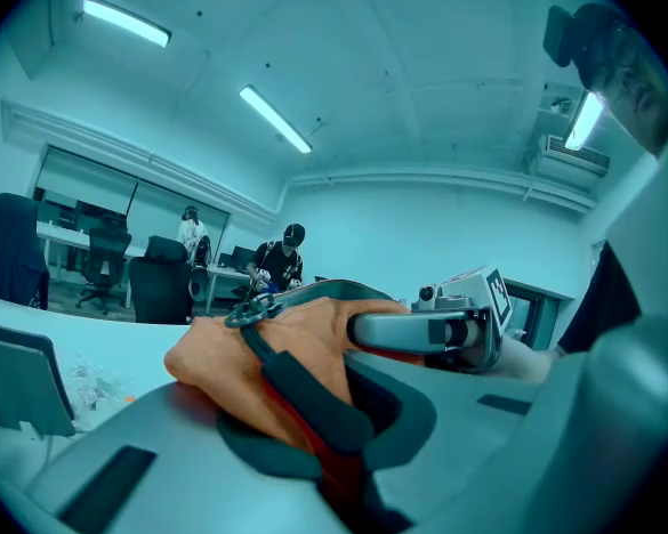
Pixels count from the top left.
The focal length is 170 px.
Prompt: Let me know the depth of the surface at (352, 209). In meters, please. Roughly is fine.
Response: about 2.8m

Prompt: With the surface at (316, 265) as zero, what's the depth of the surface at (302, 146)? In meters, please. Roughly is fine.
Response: about -0.8m

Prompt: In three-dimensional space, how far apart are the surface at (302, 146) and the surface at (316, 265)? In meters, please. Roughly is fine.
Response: about 1.9m

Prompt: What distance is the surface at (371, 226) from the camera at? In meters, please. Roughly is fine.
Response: about 2.6m

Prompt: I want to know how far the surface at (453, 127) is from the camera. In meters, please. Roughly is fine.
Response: about 1.6m

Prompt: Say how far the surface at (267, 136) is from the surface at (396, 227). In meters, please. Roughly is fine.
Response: about 2.8m

